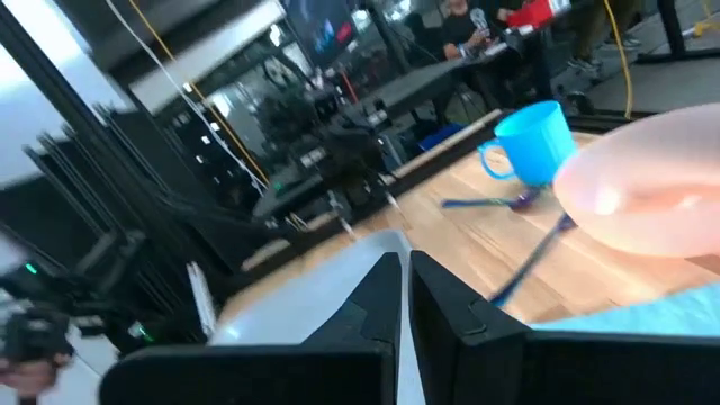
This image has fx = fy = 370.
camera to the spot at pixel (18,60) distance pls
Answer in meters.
0.620 m
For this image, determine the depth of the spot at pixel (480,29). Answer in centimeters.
241.8 cm
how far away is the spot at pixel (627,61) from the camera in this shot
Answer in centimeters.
308.1 cm
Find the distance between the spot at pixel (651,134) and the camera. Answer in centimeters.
36.4 cm
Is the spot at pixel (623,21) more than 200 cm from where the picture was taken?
yep
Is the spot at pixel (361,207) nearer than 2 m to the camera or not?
yep
